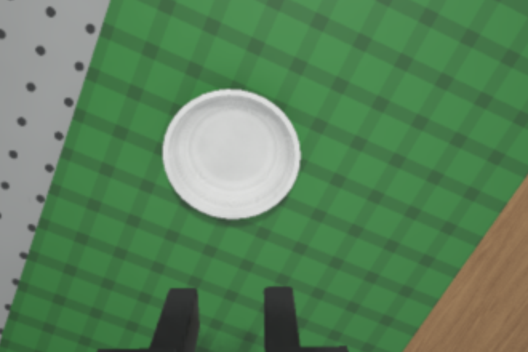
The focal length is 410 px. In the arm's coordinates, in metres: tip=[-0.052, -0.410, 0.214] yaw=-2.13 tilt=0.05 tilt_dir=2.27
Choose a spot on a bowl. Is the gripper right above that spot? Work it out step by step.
Bowl: pixel (231, 154)
Spot straight below the gripper: (248, 152)
Offset right in the picture ≈ -0.012 m
Offset up in the picture ≈ -0.002 m
Picture right, in the arm's axes = (cos(yaw), sin(yaw)) = (cos(-2.13), sin(-2.13)) = (-0.531, -0.848)
Picture up, in the arm's axes = (-sin(yaw), cos(yaw)) = (0.848, -0.531)
Move = offset right * picture right + offset up * picture up = -0.012 * (-0.531, -0.848) + (-0.002) * (0.848, -0.531) = (0.005, 0.011) m
New position = tip + move = (-0.052, -0.410) + (0.005, 0.011) = (-0.047, -0.399) m
Length of the move = sqrt(0.005^2 + 0.011^2) = 0.012 m
Lined up (within 0.02 m)? 0.012 < 0.02, so yes
